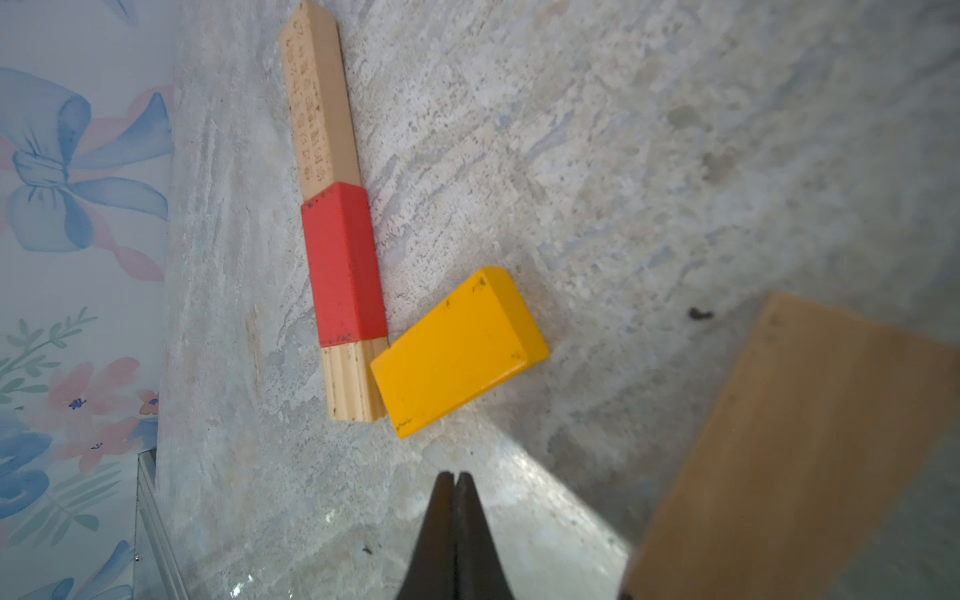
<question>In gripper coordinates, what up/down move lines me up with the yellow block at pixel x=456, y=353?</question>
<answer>2.9 centimetres up</answer>
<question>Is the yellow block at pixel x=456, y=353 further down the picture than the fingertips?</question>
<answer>no</answer>
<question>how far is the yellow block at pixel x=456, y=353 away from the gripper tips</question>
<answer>3.6 centimetres</answer>
